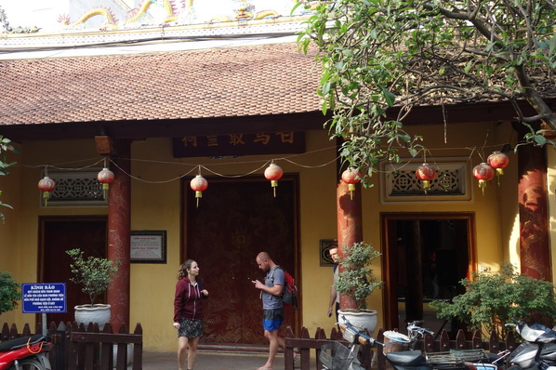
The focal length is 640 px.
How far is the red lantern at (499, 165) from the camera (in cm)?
799.6
